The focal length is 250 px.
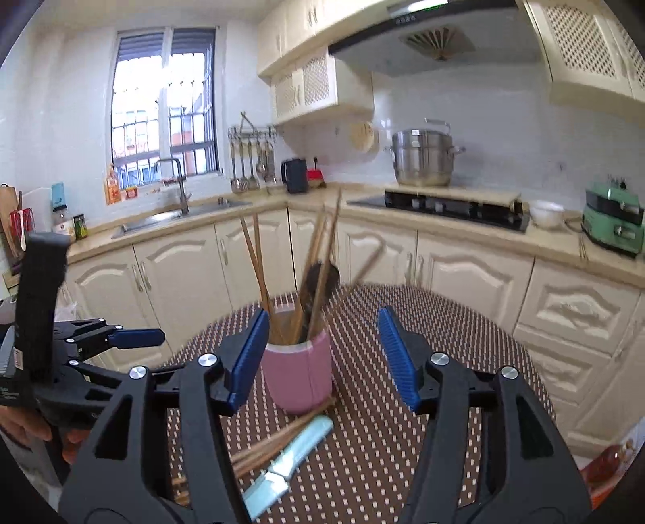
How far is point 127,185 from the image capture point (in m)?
1.285

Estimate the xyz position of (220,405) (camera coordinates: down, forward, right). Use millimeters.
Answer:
(48, 61, -32)

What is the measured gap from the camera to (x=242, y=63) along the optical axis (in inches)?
56.86

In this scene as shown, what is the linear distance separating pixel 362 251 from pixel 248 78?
159.6cm

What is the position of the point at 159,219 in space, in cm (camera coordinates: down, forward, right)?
(-16.5, 117.5, -93.0)

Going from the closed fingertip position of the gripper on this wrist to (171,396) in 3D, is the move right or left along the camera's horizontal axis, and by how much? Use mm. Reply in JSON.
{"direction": "left", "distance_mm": 52}

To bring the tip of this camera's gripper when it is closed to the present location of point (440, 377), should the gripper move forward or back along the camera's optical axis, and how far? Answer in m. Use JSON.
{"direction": "back", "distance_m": 0.063}

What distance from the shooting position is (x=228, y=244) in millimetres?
1199

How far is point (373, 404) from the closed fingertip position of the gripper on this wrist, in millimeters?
207

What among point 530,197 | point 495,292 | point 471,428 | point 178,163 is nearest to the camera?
point 471,428

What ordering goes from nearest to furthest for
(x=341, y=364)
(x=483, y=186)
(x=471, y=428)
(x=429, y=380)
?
(x=429, y=380) < (x=471, y=428) < (x=341, y=364) < (x=483, y=186)

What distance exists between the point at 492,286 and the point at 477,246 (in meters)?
0.132

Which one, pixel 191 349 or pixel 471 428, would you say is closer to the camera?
pixel 471 428

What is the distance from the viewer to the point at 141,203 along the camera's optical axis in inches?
50.30

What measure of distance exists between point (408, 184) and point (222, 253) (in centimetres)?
94.3

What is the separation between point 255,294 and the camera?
4.464 feet

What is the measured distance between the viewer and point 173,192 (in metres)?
1.409

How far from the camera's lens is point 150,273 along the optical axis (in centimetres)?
94.8

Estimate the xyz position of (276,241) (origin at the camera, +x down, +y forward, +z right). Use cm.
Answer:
(-4.0, 138.4, -26.9)

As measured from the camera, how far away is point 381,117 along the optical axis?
1378mm

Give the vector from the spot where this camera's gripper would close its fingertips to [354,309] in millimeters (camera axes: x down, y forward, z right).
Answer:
(80, 332, 57)

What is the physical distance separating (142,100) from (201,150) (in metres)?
0.648

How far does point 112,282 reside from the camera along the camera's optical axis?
821 mm

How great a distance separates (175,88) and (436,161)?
71.27 inches

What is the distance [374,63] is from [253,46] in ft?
3.640

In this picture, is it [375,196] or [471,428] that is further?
[375,196]
